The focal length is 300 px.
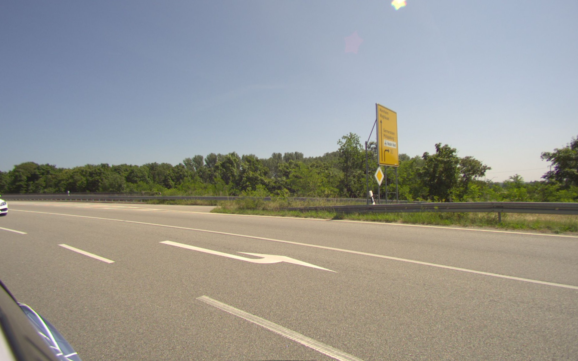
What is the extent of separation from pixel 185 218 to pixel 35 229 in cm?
505

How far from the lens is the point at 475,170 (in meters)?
23.0

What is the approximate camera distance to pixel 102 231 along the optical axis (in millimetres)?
9687

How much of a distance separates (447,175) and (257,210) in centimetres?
1440

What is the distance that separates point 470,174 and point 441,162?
4.69 metres

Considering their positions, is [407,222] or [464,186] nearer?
[407,222]

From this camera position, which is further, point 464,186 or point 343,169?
point 343,169

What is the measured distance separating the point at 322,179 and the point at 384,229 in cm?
1514

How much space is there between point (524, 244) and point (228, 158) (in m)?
29.3

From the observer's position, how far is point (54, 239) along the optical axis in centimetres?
815

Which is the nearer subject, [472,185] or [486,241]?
[486,241]

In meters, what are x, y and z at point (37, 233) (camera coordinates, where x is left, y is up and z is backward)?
(7.69, -1.65, -9.36)

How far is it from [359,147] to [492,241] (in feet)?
65.7

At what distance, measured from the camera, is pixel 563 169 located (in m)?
20.0

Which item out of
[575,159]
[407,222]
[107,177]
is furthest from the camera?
[107,177]

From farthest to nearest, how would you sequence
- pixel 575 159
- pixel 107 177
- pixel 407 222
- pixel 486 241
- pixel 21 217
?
pixel 107 177 → pixel 575 159 → pixel 21 217 → pixel 407 222 → pixel 486 241

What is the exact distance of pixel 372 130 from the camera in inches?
477

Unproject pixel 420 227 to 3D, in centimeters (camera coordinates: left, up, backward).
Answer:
(-408, -139, -899)

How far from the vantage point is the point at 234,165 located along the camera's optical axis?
3418 cm

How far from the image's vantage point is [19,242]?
7.89 m

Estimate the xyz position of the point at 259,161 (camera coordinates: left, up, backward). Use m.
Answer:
(2.95, 2.16, -36.24)

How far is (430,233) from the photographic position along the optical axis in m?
7.88

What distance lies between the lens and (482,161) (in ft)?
70.9
